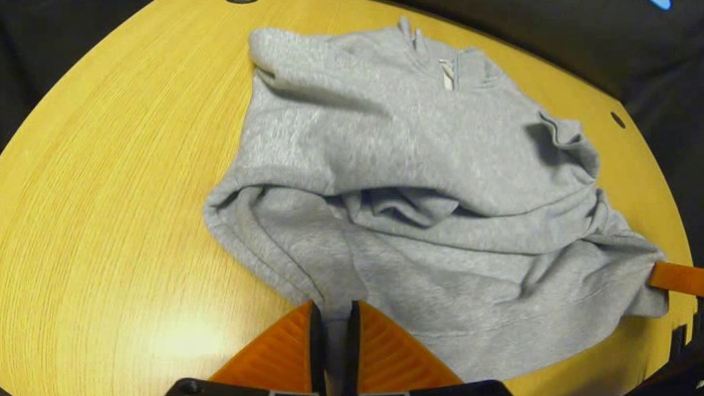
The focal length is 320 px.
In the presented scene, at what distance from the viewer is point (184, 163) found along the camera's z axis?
0.710ft

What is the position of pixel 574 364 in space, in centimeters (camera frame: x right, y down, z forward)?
(20.0, 17.5, 19.6)

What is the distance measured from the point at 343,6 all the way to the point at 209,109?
32.4 cm

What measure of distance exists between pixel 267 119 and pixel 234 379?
0.203m

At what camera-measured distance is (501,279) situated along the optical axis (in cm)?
21.9

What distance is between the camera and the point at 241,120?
0.248m

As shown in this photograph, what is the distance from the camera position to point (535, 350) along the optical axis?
186mm

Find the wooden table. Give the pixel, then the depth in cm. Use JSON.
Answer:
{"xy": [102, 210], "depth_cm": 17.9}

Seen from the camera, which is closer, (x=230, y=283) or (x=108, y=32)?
(x=230, y=283)

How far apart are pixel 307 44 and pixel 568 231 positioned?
1.053ft

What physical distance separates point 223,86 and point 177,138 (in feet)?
0.261

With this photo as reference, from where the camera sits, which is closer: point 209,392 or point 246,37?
point 209,392

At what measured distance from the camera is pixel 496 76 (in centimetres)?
36.3

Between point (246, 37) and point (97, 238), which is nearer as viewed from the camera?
point (97, 238)

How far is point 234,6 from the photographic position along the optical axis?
0.345 m

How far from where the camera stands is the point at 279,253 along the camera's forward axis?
181 millimetres

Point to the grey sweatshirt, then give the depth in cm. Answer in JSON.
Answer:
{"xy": [420, 210], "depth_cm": 21.3}

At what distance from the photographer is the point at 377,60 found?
1.045 feet

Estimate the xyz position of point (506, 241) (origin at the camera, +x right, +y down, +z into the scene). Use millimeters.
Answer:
(121, 40, 228)
